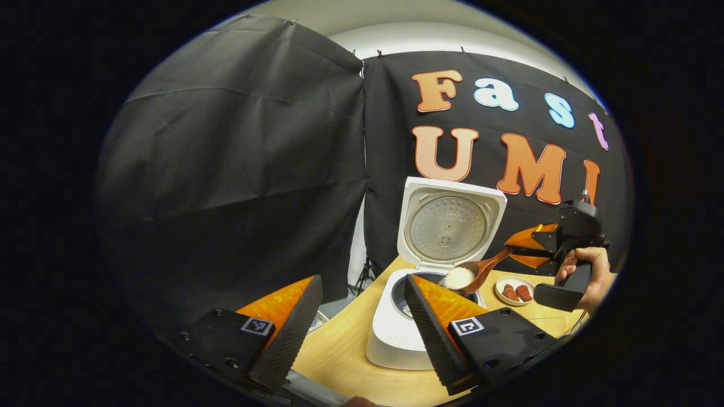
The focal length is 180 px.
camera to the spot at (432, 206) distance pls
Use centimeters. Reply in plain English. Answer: 37.4 centimeters, roughly.
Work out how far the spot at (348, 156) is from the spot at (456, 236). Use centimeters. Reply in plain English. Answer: Just about 71.0 centimeters.
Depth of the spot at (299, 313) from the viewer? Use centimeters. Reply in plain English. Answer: Maybe 8.9 centimeters.
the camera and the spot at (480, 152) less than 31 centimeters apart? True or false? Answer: False
